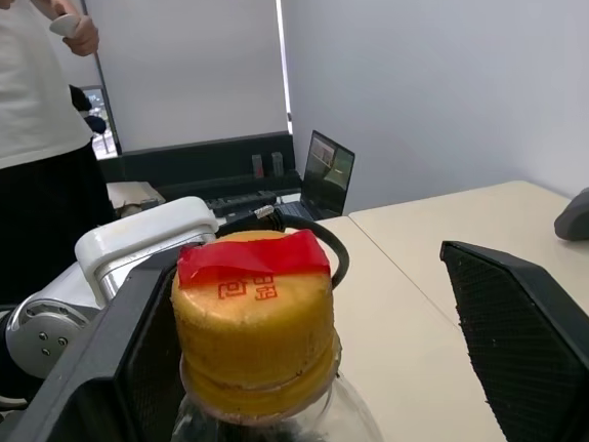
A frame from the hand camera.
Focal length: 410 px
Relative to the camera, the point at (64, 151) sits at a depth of 90.4cm.
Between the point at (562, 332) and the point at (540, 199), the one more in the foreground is the point at (562, 332).
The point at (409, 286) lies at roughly 52.5cm from the camera.
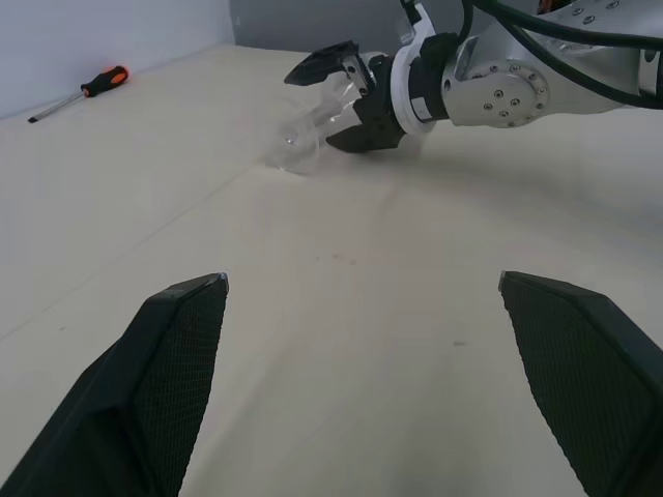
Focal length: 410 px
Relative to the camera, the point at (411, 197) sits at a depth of 33.5cm.
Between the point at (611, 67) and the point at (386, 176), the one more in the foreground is the point at (611, 67).
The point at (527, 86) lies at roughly 25.2cm from the camera.
